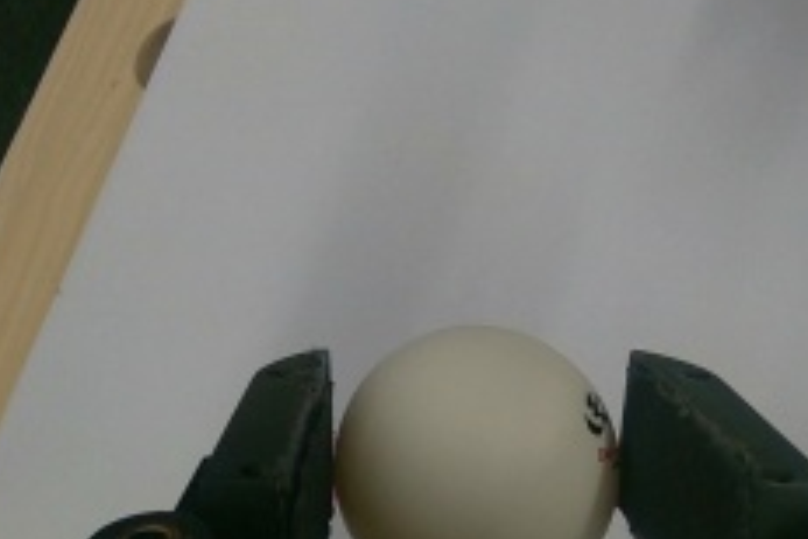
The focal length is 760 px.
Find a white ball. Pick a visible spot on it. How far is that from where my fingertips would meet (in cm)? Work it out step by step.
Where the fingertips would meet: at (477, 414), depth ≈ 11.4 cm
White ball: at (477, 477), depth ≈ 8.2 cm
Ahead = object depth − fingertip depth = 8.2 − 11.4 = -3.2 cm
Right of the fingertips ≈ -0.3 cm
Down from the fingertips ≈ 0.5 cm
Straight-line distance = √(ahead² + right² + down²) = √((-3.2)² + (-0.3)² + 0.5²) = 3.3 cm
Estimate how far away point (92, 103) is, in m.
0.431
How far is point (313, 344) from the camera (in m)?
0.338
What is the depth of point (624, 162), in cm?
32.0
